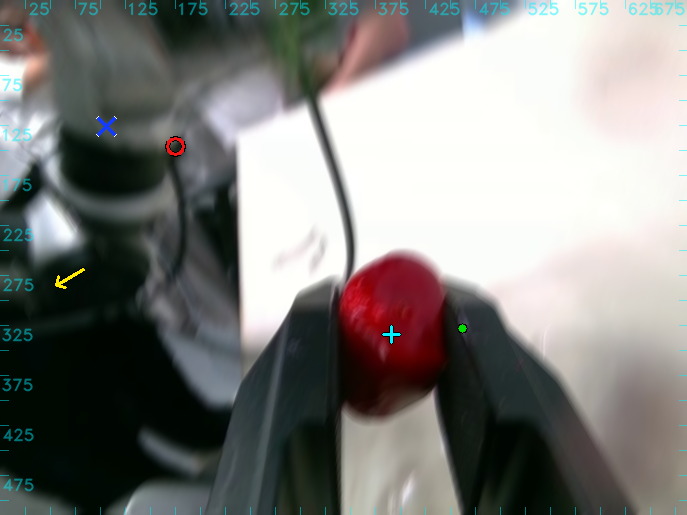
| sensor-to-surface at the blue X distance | 198 mm |
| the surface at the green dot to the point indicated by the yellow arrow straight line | 257 mm |
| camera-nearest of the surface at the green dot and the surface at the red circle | the surface at the green dot |
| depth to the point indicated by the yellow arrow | 245 mm |
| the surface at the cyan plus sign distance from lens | 74 mm |
